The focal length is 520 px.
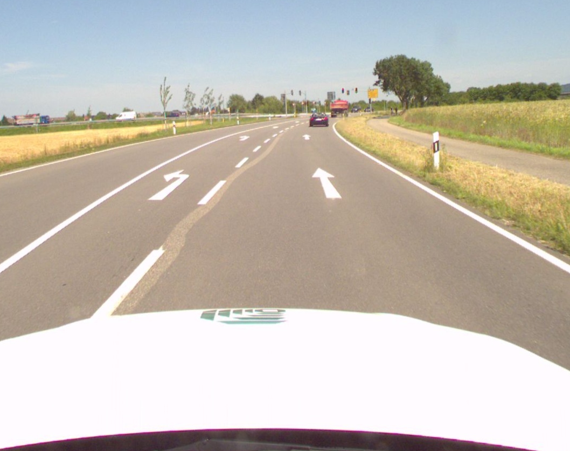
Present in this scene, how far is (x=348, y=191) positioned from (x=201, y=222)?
366 cm

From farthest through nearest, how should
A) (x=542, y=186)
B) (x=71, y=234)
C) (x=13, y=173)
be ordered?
(x=13, y=173), (x=542, y=186), (x=71, y=234)

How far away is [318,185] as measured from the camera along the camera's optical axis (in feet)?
34.7

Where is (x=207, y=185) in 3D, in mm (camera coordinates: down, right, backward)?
(-797, -1624, -10652)

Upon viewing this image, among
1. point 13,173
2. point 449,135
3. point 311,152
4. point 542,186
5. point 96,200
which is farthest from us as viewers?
point 449,135

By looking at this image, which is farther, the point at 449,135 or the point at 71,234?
the point at 449,135

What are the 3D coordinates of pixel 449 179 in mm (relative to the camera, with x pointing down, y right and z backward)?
(-927, 3188, -10667)

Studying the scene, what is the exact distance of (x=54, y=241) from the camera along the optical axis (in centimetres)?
620

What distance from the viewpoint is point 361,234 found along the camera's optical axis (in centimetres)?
662

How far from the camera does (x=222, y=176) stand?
1218cm

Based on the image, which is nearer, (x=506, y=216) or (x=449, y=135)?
(x=506, y=216)

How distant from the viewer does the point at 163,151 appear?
2066 centimetres

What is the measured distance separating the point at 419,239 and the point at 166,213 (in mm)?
3608

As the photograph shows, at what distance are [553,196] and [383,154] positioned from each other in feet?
29.8

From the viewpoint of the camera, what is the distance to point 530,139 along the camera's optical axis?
21777 mm

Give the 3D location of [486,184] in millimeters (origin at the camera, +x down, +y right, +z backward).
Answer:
(-791, 3666, -10073)

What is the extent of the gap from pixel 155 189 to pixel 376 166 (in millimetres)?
6233

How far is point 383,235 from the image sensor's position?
6.54m

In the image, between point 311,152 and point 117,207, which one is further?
point 311,152

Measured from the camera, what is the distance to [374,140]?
23685 millimetres

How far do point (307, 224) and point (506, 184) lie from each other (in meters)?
4.51

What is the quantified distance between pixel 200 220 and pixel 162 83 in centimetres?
5520

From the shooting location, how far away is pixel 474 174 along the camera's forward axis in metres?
11.7
